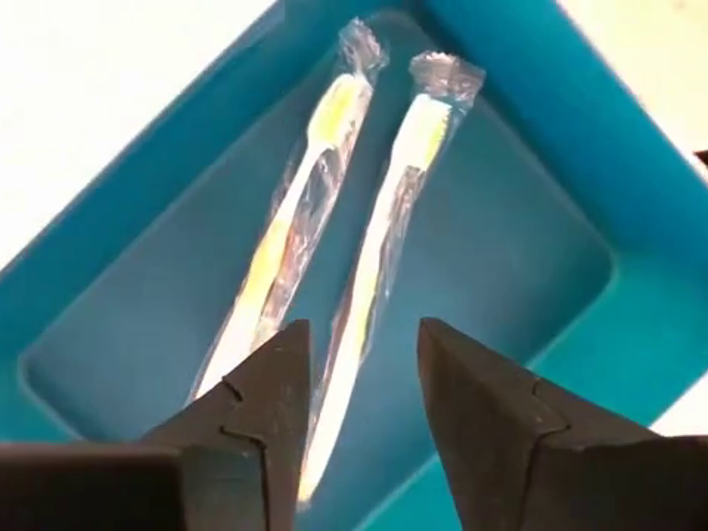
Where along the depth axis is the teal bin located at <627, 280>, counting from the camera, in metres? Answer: roughly 0.226 metres
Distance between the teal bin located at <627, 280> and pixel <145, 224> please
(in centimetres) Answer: roughly 21.7 centimetres
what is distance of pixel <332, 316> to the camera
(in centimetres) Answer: roughly 21.4 centimetres
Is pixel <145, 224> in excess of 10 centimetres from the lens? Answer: yes
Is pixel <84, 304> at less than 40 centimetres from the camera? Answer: yes
